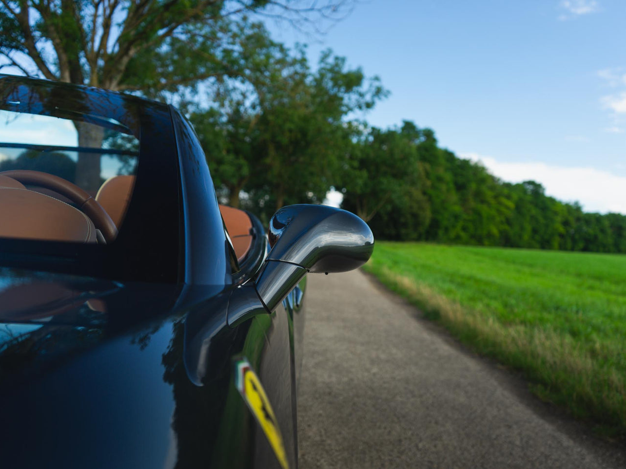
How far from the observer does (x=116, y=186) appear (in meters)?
1.89

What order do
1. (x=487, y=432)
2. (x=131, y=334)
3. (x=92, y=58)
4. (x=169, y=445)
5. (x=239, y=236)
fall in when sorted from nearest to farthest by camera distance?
1. (x=169, y=445)
2. (x=131, y=334)
3. (x=239, y=236)
4. (x=487, y=432)
5. (x=92, y=58)

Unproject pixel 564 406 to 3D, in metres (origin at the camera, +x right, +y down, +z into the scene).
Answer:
(1.84, 1.26, 3.58)

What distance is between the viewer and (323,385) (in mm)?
3780

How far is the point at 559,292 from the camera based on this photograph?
14230mm

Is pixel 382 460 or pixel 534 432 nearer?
pixel 382 460

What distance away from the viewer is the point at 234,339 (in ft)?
3.34

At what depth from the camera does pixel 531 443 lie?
9.54ft

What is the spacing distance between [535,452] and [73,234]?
2.72 meters

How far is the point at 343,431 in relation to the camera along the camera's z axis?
2.92 meters

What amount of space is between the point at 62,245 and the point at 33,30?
9.81m

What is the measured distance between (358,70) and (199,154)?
87.2 ft

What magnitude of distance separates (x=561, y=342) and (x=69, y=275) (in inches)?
207

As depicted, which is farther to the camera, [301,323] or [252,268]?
[301,323]

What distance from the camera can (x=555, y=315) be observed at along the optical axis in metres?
8.29

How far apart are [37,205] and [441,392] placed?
329 centimetres

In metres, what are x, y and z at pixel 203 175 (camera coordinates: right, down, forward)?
(-0.30, -0.16, 1.36)

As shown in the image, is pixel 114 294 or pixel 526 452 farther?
pixel 526 452

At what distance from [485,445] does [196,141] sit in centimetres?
241

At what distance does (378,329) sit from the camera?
242 inches

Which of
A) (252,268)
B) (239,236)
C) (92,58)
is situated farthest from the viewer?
(92,58)

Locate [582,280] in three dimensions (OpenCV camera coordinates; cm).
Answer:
(1195, 205, 2167)

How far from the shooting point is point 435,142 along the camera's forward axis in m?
71.7
